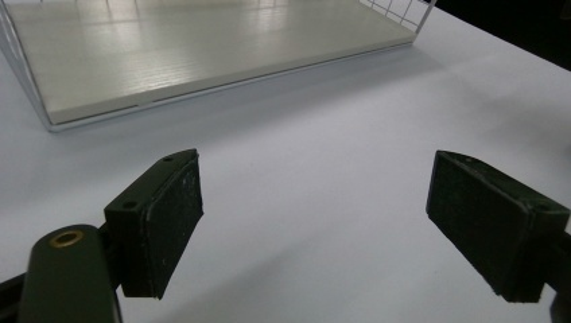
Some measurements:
By what amount is the spot at (555, 80) deeper than the spot at (463, 246)? In centimetres, please.
29.4 cm

Guess how far the spot at (529, 249) is from the lens. In centimetres, please.
6.6 cm

Can you tell how far the spot at (334, 63) is from the camera? In centimetres, please.
30.3 cm

What is the distance between the spot at (462, 281) and the spot at (334, 63), measured point to point? In centimetres, please.
22.5 cm

What's the depth of the spot at (88, 20) in this frame? In centimetres, please.
24.9 cm

i need the depth for the spot at (268, 261)
In centimetres, please.
14.9 cm

depth of the spot at (462, 281)
In centimetres, please.
16.2 cm

